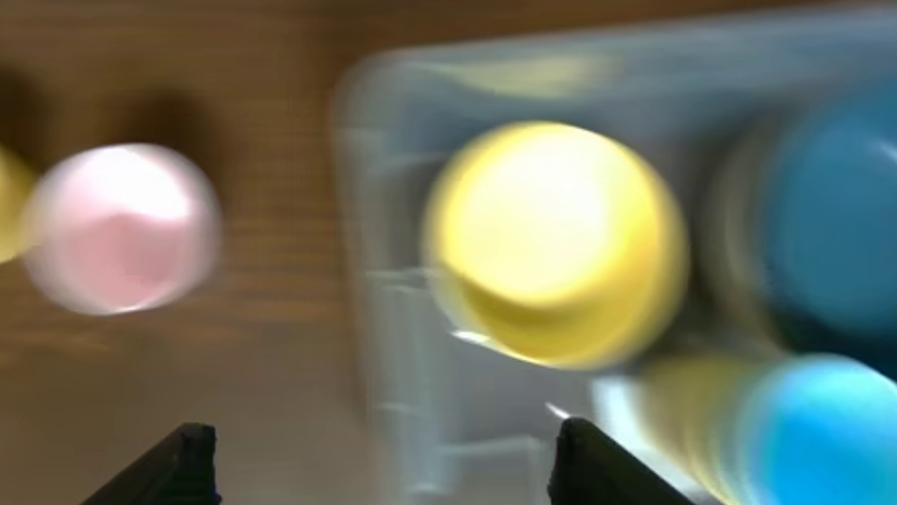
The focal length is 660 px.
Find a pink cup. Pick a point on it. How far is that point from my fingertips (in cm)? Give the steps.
Where the fingertips would meet: at (364, 453), depth ≈ 9.5 cm
Pink cup: at (121, 212), depth ≈ 32.7 cm
Forward = object depth - fingertip depth = 32.7 - 9.5 = 23.2 cm
Right of the fingertips ≈ -12.4 cm
Down from the fingertips ≈ -3.9 cm
Straight-line distance = √(forward² + right² + down²) = √(23.2² + (-12.4)² + (-3.9)²) = 26.6 cm
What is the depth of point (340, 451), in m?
0.376
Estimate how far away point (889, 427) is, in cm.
26.2
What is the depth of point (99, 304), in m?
0.295
